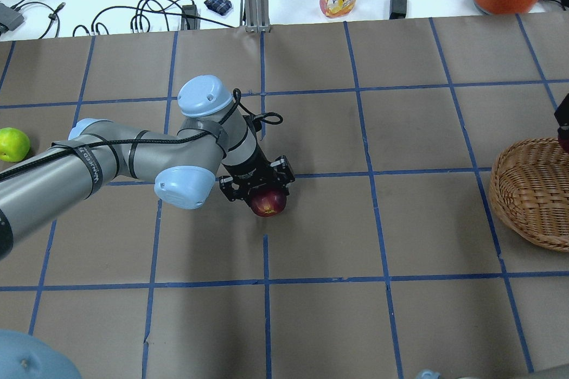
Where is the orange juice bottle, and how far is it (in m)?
(333, 2), 1.141 m
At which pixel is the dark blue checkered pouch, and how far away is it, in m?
(221, 6), 1.208 m
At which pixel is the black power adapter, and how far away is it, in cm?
(194, 23), 116.5 cm
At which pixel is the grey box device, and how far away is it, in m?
(11, 18), 1.228 m
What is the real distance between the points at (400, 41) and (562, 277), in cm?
67.6
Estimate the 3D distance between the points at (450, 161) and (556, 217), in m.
0.233
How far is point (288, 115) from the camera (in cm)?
95.1
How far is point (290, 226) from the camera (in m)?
0.832
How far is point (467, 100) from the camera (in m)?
0.942
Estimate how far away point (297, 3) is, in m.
1.219
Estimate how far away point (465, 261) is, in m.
0.780
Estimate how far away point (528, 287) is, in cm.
75.4
